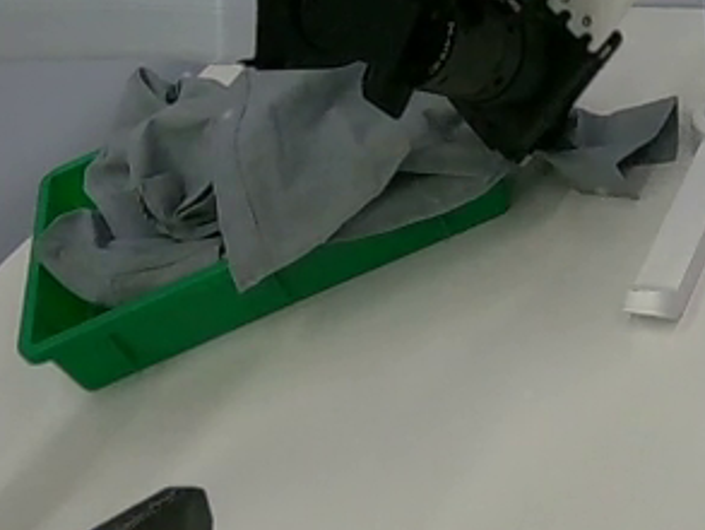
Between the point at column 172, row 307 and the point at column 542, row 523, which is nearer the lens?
The point at column 542, row 523.
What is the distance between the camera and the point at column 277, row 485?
58.3 centimeters.
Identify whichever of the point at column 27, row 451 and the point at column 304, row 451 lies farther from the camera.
The point at column 27, row 451.
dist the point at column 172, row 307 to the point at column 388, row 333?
15.5 centimeters.
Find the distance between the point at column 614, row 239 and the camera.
62.3 centimeters.
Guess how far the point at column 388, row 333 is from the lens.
64.4 centimeters.
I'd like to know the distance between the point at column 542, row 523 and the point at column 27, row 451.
40.1 centimeters.
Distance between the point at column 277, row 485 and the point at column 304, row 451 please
2.7 centimeters.
